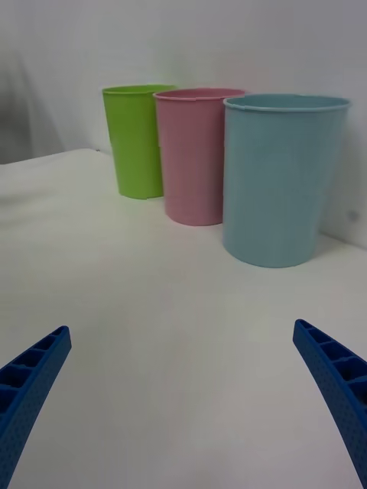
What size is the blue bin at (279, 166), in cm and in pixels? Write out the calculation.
Physical span ~ 26.8 cm
Opposite edges: (285, 266), (287, 94)
Span in the image = sqrt((287 - 285)**2 + (266 - 94)**2) = 172 px
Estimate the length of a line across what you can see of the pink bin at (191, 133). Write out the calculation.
Physical span ~ 26.6 cm
Opposite edges: (199, 88), (199, 225)
Span in the image = 225 - 88 = 137 px
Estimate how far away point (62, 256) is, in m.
0.50
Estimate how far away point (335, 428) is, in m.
0.26
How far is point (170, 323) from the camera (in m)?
0.37
